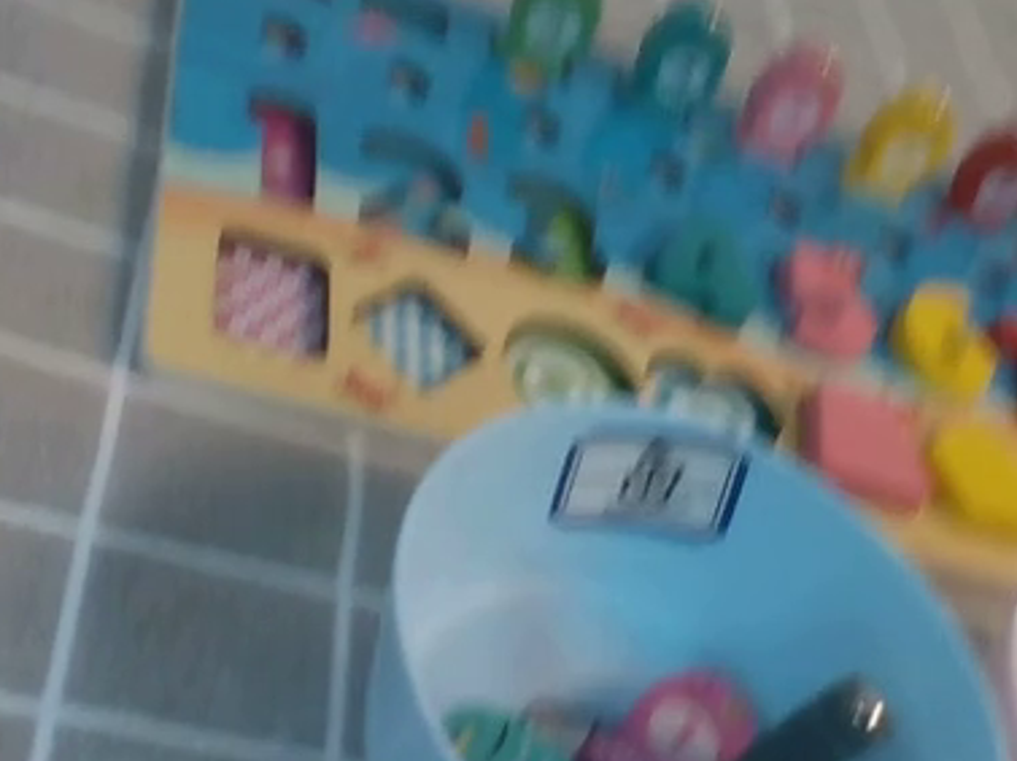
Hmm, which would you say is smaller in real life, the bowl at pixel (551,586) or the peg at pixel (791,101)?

peg

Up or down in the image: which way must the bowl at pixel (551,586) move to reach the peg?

up

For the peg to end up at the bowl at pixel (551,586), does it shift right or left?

left

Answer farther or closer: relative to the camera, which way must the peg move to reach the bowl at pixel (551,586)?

closer

